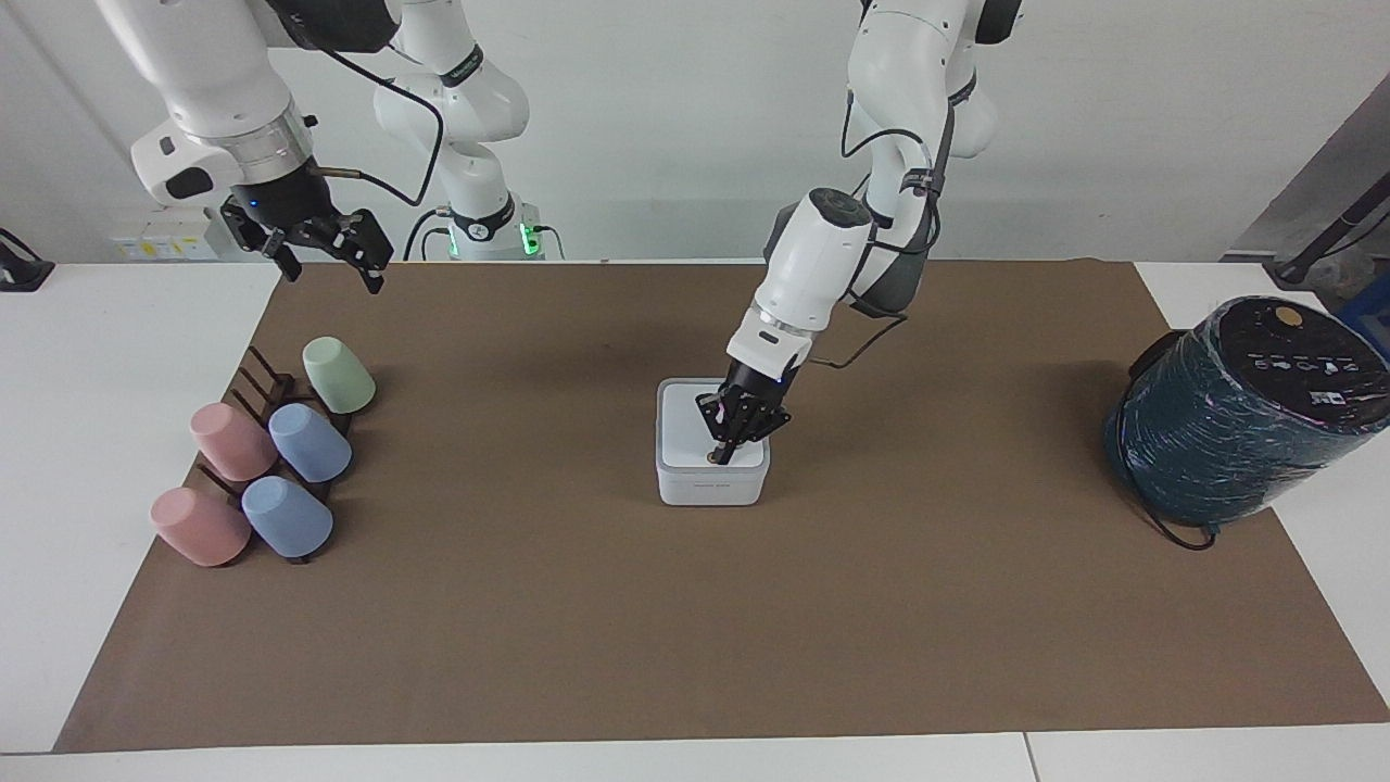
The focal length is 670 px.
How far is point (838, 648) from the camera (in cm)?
84.2
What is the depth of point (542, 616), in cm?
85.9
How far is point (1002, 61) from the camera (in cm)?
161.6
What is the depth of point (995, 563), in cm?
91.1
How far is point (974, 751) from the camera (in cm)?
77.7
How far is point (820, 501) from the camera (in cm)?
96.3
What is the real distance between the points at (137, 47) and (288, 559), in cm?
64.2
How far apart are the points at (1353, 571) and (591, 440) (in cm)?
109.4
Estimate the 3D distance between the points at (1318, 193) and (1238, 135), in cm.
88.3
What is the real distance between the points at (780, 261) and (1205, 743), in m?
0.768
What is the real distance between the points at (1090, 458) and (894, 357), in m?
0.329
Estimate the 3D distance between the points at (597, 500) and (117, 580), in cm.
62.6
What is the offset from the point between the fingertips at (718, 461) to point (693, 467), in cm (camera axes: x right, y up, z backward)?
-3.2, -0.8, 0.0
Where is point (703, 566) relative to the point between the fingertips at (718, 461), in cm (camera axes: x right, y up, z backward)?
-1.9, -14.7, -4.1
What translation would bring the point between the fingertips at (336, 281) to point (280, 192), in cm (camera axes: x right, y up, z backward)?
3.0, 5.3, 14.4
